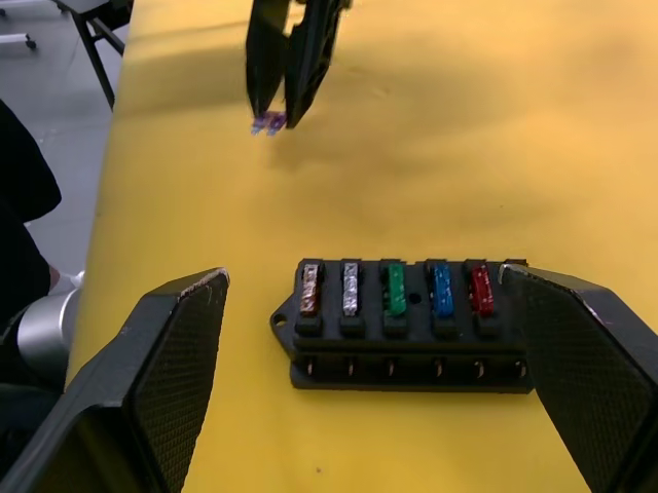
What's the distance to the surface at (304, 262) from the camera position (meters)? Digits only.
0.161
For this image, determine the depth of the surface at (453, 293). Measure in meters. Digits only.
0.148
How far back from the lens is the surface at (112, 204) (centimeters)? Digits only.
23.3
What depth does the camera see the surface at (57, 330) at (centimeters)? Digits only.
31.0
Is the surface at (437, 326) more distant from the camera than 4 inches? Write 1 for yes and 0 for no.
1
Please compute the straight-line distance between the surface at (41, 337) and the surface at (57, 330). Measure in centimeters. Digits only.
1.1
